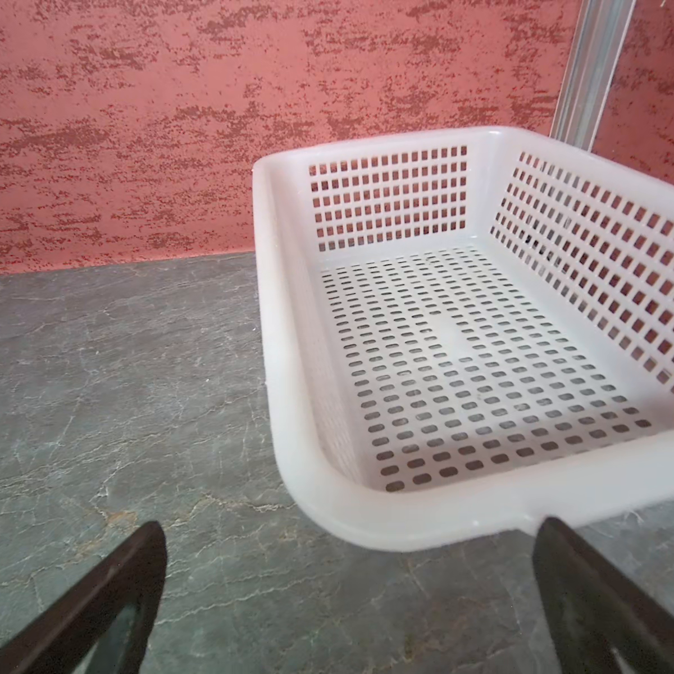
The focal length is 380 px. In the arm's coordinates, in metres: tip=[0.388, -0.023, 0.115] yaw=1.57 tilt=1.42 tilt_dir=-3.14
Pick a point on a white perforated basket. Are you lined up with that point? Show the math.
White perforated basket: pixel (543, 338)
Going straight down, the gripper lands at: (340, 543)
Error right in the picture ≈ 0.150 m
Error up in the picture ≈ 0.180 m
Picture right, in the arm's axes = (cos(yaw), sin(yaw)) = (cos(1.57), sin(1.57)) = (0.001, 1.000)
Picture up, in the arm's axes = (-sin(yaw), cos(yaw)) = (-1.000, 0.001)
Move = error right * picture right + error up * picture up = 0.150 * (0.001, 1.000) + 0.180 * (-1.000, 0.001) = (-0.180, 0.150) m
New position = tip + move = (0.388, -0.023) + (-0.180, 0.150) = (0.208, 0.127) m
Distance to move = sqrt((-0.180)^2 + 0.150^2) = 0.234 m
Lined up (within 0.02 m)? 0.234 >= 0.02, so no
